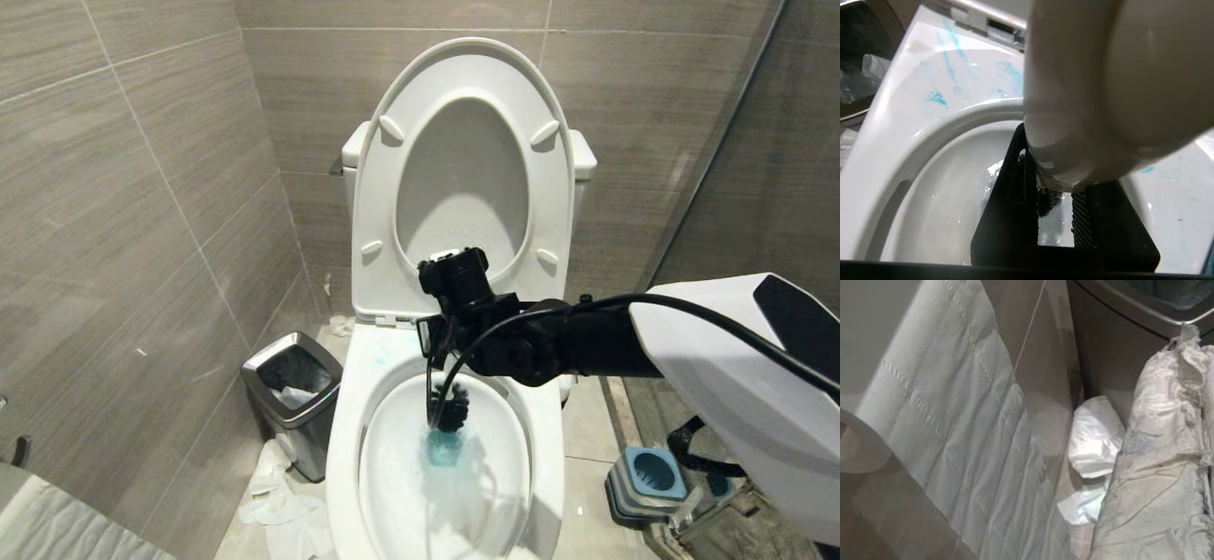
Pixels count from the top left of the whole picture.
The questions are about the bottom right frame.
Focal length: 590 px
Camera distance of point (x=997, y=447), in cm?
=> It's about 33.5 centimeters away.
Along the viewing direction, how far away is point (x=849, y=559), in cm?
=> 39.6 centimeters, roughly.
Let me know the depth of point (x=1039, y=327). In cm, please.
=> About 73.6 centimeters from the camera.
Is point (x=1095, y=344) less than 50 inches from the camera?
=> Yes
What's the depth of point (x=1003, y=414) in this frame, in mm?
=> Point (x=1003, y=414) sits about 339 millimeters away.
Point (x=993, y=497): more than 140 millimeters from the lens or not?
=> Yes
